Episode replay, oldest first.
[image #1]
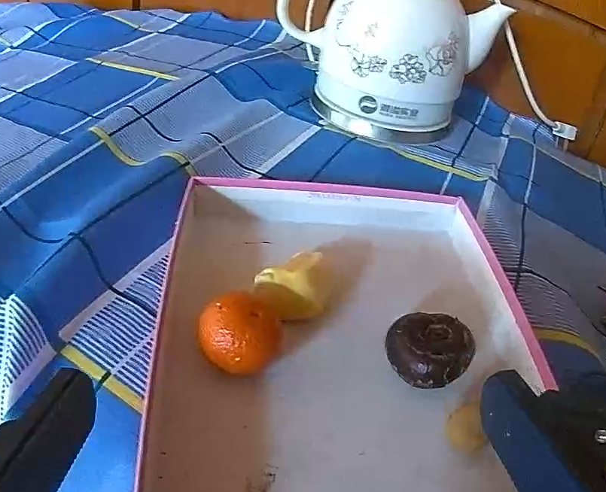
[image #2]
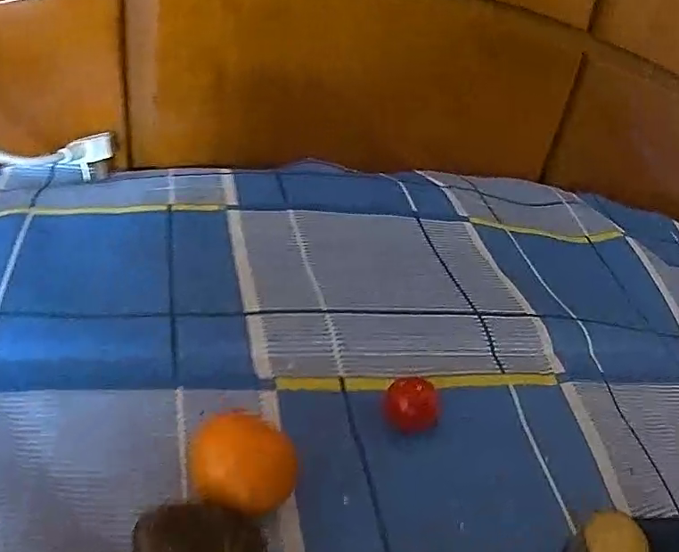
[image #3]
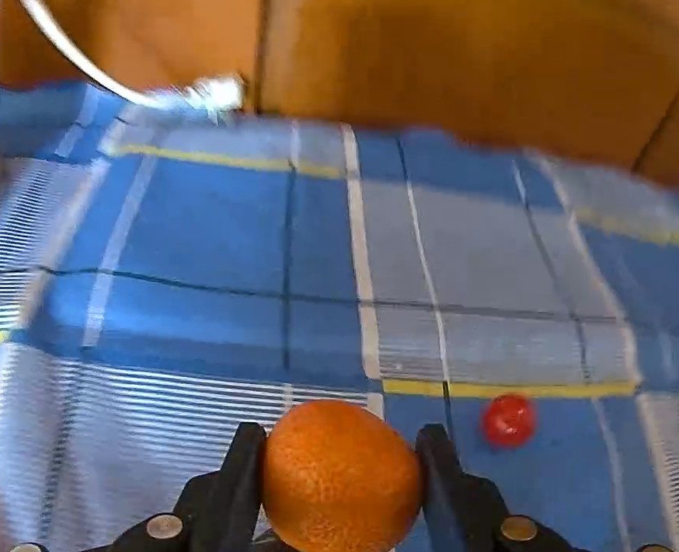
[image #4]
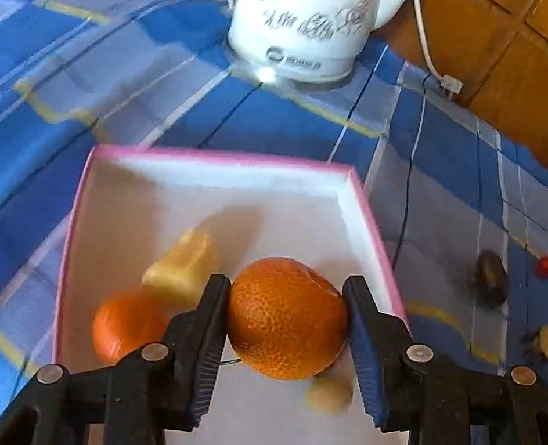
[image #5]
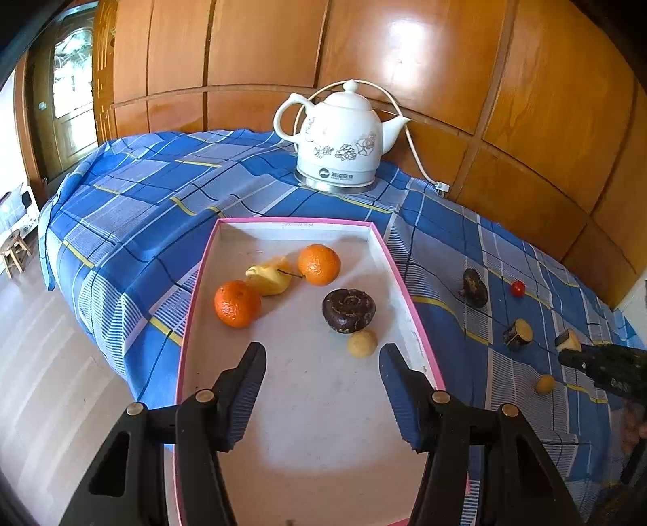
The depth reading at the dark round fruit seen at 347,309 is 204 millimetres.
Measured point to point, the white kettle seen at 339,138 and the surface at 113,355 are 414 millimetres apart.
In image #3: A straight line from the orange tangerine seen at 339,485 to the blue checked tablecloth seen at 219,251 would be 182 millimetres long.
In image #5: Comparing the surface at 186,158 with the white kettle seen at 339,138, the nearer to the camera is the white kettle seen at 339,138.
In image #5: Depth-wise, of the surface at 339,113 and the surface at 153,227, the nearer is the surface at 153,227.
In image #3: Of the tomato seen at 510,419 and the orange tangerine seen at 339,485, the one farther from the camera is the tomato.
